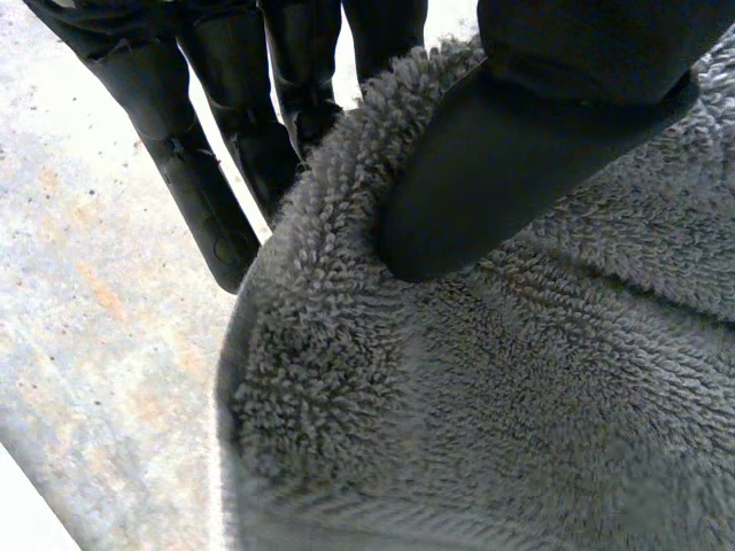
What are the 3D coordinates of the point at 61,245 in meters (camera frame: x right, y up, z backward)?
(-0.466, 0.052, -0.678)

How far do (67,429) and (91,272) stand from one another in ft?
0.756

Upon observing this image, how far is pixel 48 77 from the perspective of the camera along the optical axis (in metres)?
0.711

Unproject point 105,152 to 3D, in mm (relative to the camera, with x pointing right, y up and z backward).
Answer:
(-419, 202, -710)

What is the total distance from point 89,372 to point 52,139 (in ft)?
1.209

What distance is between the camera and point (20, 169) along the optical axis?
68.4 centimetres

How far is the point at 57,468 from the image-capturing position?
24.99 inches

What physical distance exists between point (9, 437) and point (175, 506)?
24.9 cm

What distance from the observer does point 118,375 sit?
0.664 meters

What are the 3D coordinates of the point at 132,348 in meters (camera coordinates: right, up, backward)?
(-0.354, -0.104, -0.673)

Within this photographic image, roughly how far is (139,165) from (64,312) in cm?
25.2

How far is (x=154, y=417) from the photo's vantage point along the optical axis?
66.3cm

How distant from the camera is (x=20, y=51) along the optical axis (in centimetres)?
70.8

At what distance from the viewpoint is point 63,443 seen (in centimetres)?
63.8

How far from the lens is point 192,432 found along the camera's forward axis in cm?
66.9

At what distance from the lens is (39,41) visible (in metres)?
0.719

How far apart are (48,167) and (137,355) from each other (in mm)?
325

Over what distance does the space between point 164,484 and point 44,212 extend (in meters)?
0.448
